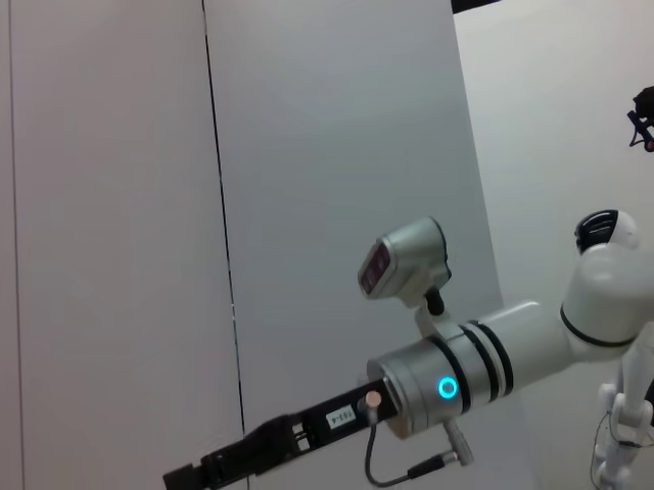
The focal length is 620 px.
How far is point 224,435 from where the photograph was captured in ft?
2.919

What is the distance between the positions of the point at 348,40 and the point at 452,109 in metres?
0.202

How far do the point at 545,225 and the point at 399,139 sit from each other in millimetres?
1746

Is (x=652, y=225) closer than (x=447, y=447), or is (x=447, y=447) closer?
(x=447, y=447)

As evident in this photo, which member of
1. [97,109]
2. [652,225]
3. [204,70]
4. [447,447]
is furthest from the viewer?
[652,225]

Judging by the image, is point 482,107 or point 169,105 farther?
point 482,107

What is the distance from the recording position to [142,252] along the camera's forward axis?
77.6 centimetres

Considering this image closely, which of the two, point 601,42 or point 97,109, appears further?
point 601,42

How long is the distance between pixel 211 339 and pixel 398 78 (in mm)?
476

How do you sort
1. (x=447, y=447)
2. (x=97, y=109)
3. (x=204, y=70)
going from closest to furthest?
(x=97, y=109) < (x=447, y=447) < (x=204, y=70)

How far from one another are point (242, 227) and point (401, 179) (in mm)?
260

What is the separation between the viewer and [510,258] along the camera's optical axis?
2.517 meters

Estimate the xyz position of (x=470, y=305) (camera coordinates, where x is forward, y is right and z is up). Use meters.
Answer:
(0.864, 0.209, -0.081)

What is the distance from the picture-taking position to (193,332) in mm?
856

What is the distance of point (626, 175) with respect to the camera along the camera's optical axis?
239.7cm

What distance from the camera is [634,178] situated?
94.07 inches

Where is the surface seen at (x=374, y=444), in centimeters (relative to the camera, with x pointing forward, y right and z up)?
(87.8, 7.7, -27.7)

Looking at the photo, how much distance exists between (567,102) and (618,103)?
18.5cm

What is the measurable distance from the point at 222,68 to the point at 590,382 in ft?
6.509

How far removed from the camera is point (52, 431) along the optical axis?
1.977 ft

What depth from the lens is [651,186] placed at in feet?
7.786

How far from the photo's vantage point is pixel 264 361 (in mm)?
942

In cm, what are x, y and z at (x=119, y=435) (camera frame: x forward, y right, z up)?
(68.7, -22.0, -20.6)
